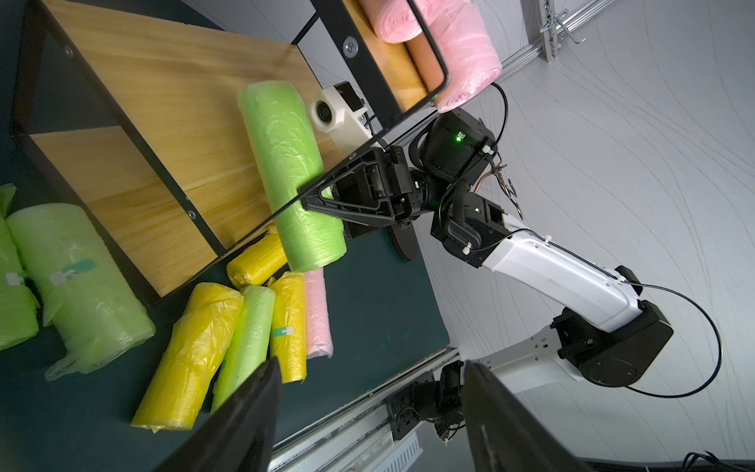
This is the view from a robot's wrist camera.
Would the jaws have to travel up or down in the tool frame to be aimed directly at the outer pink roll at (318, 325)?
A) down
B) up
A
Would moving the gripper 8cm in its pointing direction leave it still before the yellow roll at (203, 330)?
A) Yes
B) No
A
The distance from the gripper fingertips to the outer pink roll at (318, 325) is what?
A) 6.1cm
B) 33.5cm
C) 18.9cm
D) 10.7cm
B
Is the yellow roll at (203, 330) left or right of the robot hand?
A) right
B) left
B
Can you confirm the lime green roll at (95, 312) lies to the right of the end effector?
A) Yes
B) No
B
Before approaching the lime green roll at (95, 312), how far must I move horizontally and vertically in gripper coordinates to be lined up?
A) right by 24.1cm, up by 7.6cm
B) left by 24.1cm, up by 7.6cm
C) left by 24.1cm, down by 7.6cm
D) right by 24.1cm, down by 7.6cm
C
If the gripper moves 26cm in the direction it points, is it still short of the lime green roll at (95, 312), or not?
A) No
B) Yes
A
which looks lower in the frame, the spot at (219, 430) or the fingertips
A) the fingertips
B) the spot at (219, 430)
B
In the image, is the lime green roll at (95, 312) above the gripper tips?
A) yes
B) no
A
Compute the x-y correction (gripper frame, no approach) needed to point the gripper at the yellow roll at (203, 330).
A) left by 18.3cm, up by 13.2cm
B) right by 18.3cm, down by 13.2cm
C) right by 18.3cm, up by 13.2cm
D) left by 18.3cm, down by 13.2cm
D
